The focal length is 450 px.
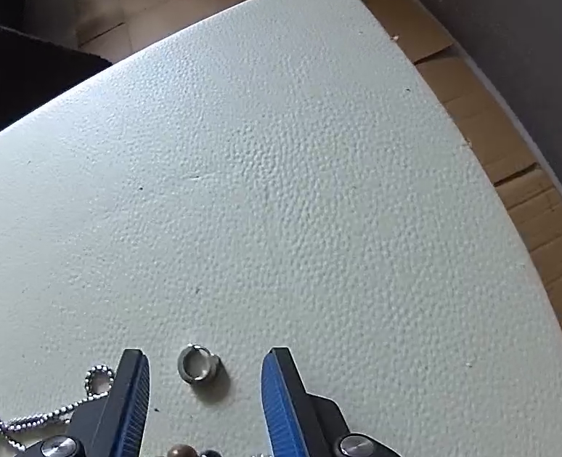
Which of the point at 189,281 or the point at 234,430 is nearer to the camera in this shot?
the point at 234,430

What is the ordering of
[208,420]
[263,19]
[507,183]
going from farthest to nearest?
[507,183] > [263,19] > [208,420]

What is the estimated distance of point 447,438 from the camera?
110 millimetres

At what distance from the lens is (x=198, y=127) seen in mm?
168

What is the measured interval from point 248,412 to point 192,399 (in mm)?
19

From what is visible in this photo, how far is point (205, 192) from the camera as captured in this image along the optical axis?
0.156 meters

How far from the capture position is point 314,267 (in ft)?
0.453

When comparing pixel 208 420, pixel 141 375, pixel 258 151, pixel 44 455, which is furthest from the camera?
pixel 258 151

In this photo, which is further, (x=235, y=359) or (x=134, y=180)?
(x=134, y=180)

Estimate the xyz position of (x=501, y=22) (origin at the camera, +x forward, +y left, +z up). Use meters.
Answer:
(0.544, -0.331, 0.294)

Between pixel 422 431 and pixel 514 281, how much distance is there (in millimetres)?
51

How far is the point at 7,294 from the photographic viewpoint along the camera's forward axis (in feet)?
0.519

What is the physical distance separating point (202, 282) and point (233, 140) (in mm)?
54

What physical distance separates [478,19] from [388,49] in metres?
0.574

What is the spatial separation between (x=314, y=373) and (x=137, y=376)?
0.051 m

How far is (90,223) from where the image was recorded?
0.533 ft

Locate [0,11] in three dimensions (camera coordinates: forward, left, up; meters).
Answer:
(0.729, 0.567, 0.475)

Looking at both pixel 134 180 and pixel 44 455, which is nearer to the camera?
pixel 44 455

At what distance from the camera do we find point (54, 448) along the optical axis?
0.231 ft

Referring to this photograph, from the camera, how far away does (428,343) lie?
12.2 centimetres

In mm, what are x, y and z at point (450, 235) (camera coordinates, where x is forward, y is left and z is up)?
(132, -53, -2)

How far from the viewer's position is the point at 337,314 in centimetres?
13.1

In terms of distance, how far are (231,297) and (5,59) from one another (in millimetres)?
676
